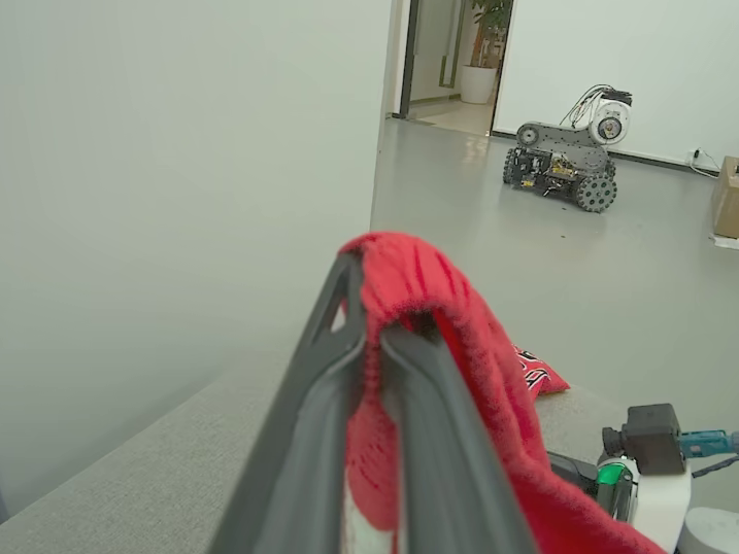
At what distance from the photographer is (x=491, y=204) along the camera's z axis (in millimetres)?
2880

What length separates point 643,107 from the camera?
3.393 meters

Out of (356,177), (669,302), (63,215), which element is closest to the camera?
(63,215)

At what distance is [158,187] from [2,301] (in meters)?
0.261

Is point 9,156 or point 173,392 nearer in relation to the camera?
point 9,156

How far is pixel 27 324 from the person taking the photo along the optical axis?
65.7cm

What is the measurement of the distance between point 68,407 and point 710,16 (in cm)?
393.4

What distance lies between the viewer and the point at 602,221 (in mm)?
2844

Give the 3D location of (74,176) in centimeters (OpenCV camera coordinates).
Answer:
(-39.3, -13.4, 64.4)

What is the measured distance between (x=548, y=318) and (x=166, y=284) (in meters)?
1.417

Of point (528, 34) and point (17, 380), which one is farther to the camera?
point (528, 34)

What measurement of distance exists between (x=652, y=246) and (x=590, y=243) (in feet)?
1.045

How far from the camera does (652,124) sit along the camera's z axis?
133.95 inches

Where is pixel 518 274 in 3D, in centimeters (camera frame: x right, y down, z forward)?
(63.9, -1.6, 214.4)

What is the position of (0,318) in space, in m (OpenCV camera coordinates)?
(-0.472, 0.054, 0.623)

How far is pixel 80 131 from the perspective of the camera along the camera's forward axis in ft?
2.060

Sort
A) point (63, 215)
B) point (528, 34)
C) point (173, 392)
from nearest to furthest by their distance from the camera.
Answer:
point (63, 215), point (173, 392), point (528, 34)

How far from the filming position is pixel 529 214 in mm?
2818

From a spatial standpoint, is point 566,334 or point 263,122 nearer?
point 263,122

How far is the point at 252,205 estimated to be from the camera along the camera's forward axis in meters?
0.943

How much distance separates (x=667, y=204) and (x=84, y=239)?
3384mm

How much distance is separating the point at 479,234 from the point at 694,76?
207.2cm

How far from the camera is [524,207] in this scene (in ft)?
9.598
